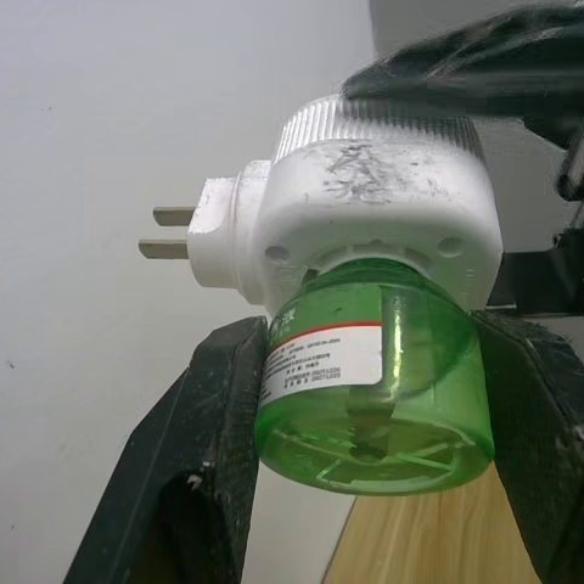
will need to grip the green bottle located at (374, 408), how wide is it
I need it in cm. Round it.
4 centimeters
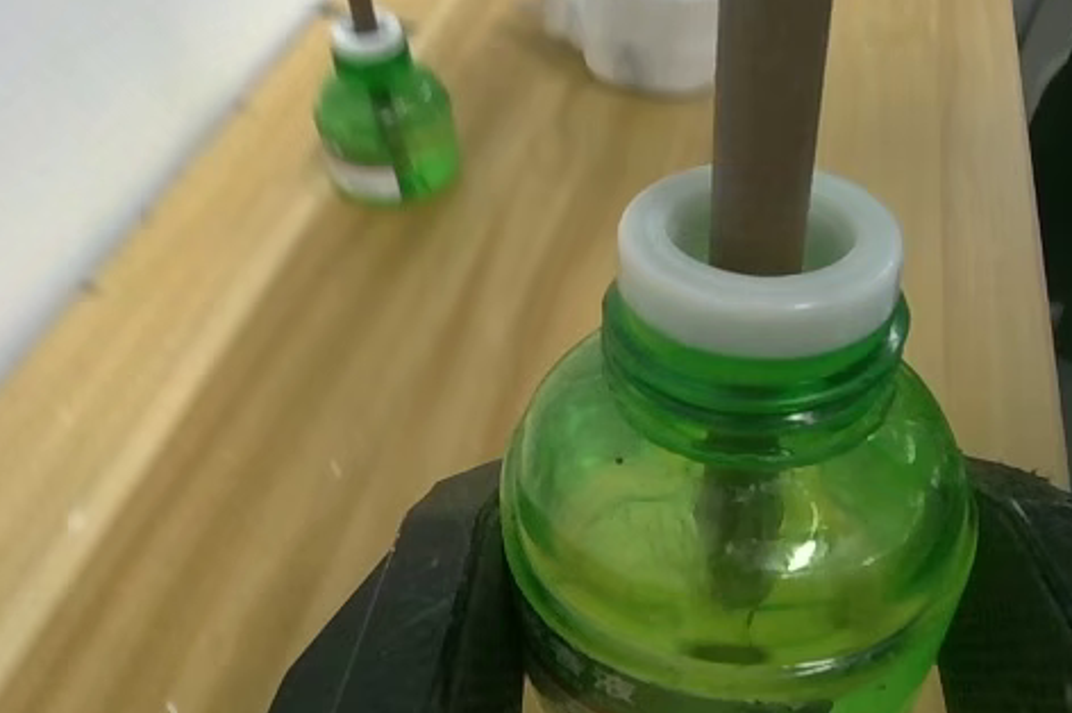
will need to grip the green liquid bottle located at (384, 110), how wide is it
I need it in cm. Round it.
4 centimeters
